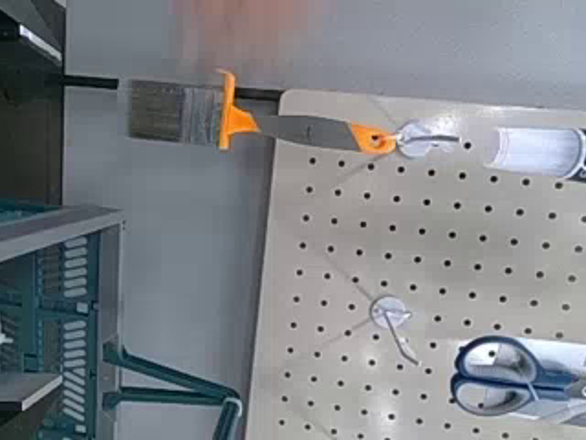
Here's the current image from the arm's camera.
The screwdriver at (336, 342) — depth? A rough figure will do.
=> I can't tell, because I don't see any screwdriver.
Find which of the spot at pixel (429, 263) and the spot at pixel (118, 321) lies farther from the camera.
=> That would be the spot at pixel (429, 263).
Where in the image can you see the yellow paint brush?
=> (235, 114)
